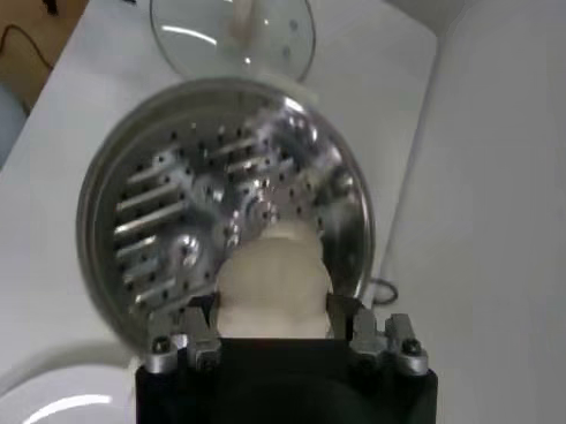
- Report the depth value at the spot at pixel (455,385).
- about 18.0 in
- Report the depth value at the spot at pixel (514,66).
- about 23.5 in
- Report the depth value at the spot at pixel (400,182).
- about 28.0 in
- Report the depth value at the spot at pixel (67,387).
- about 18.2 in
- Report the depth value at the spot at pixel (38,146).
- about 20.0 in
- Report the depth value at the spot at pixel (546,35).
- about 22.2 in
